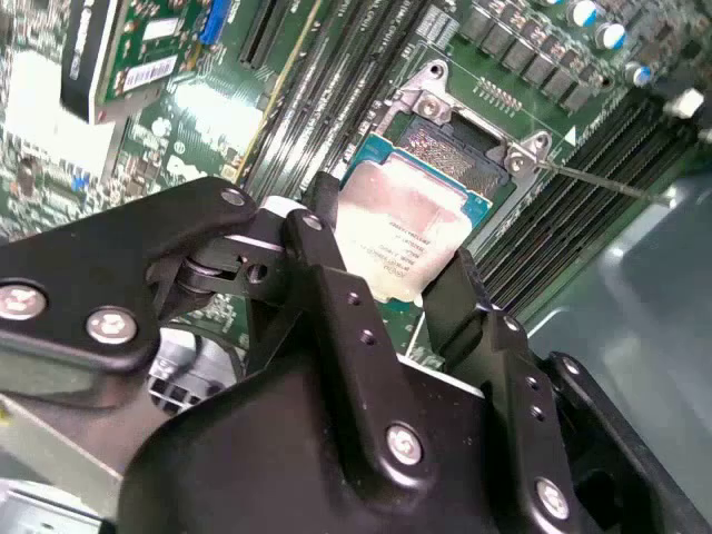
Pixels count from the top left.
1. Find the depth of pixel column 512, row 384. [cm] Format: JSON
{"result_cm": 8.9}
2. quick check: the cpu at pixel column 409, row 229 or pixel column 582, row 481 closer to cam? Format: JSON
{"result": "pixel column 582, row 481"}
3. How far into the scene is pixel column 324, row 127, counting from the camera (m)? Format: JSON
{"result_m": 0.199}
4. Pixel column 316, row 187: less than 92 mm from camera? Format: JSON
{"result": false}
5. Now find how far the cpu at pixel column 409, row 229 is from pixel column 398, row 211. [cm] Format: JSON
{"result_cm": 0.7}
